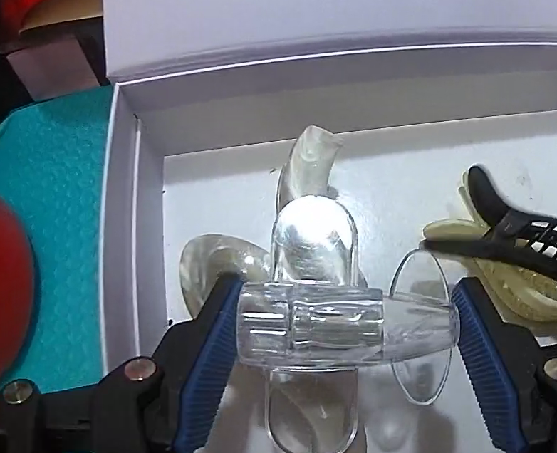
depth of the surface at x=328, y=258
(in m)
0.129 meters.

depth of the surface at x=3, y=65
(in m)
0.192 meters.

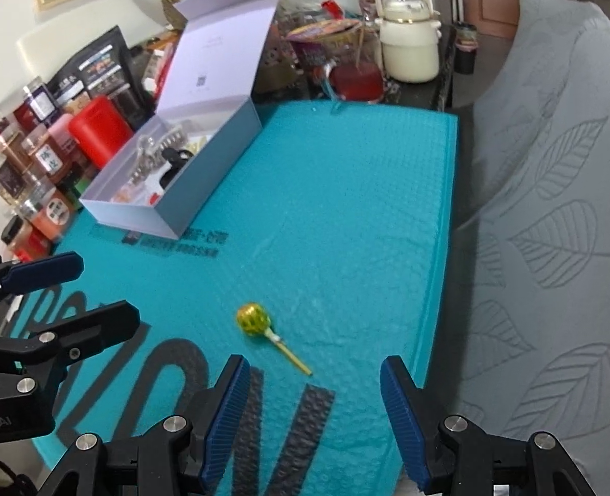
depth of the surface at x=184, y=357
(in m)
0.261 meters.

depth of the surface at x=308, y=228
(in m)
0.312 meters.

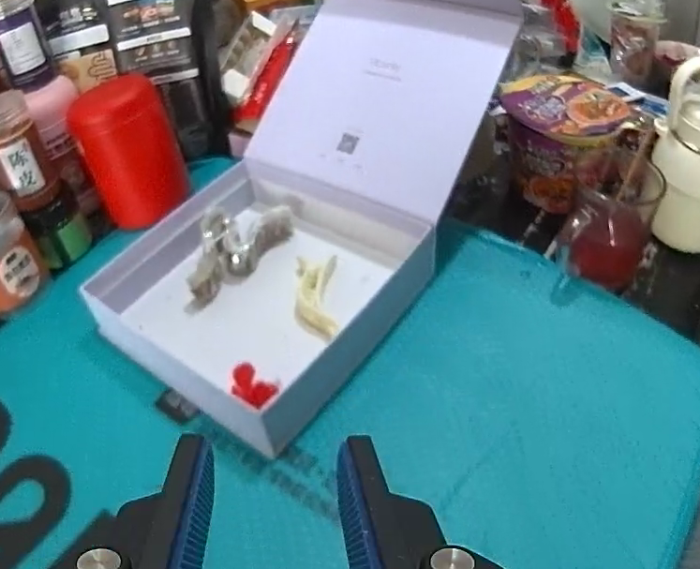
depth of the surface at x=159, y=122
(in m)
0.569 meters.

depth of the surface at x=24, y=75
(in m)
0.533 meters.

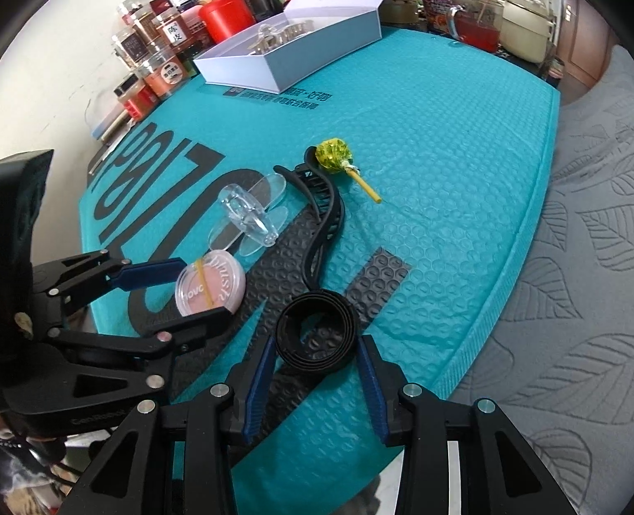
depth of the surface at x=503, y=146
(in m)
0.158 meters.

depth of the surface at x=309, y=71
(in m)
0.265 meters.

